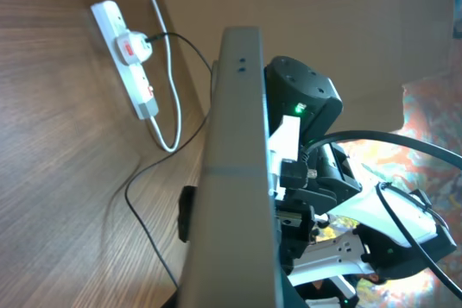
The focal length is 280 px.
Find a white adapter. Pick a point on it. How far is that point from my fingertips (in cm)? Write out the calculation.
Where the fingertips would meet: pixel (236, 252), depth ~ 9.5 cm
White adapter: pixel (130, 50), depth ~ 45.6 cm
Forward = object depth - fingertip depth = 45.6 - 9.5 = 36.1 cm
Right of the fingertips ~ -17.7 cm
Down from the fingertips ~ -20.3 cm
Total distance = sqrt(forward**2 + right**2 + down**2) = sqrt(36.1**2 + (-17.7)**2 + (-20.3)**2) = 45.0 cm
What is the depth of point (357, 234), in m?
0.460
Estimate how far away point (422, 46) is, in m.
0.818
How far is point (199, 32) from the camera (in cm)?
84.6
